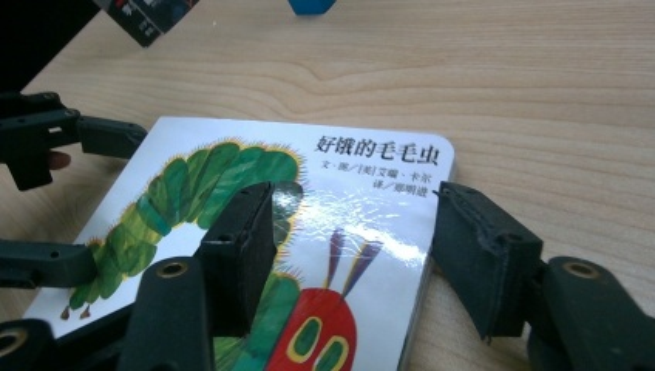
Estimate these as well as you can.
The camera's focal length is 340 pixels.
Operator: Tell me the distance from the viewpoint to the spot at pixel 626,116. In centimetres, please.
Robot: It's about 11.3 centimetres away.
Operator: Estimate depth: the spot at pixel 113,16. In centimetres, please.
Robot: I'd say 30.1 centimetres.
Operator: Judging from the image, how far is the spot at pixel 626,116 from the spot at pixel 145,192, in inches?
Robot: Around 8.2 inches.
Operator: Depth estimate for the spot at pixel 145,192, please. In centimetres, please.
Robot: Looks like 17.5 centimetres.
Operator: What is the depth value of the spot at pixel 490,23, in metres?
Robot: Roughly 0.159 metres from the viewpoint.
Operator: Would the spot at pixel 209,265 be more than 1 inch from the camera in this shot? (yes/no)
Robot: yes
